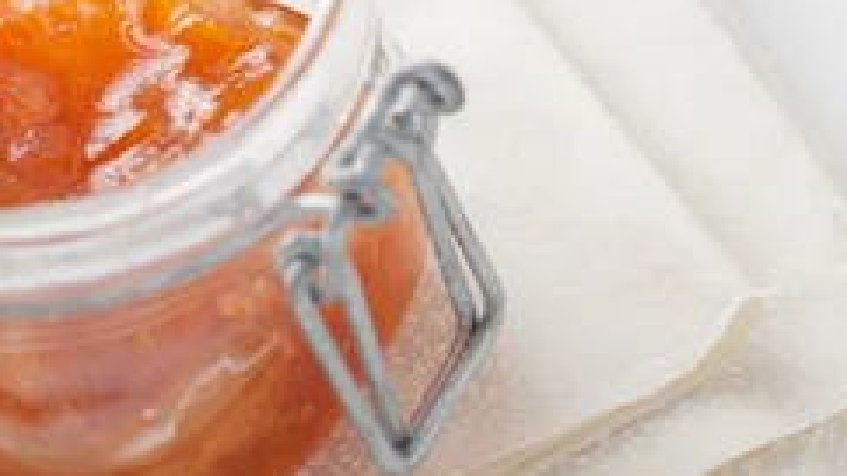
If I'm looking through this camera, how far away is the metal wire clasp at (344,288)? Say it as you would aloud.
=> forty-eight centimetres
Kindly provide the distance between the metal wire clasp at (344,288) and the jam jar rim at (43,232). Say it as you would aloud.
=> four centimetres
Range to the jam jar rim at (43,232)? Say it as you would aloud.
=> forty-seven centimetres
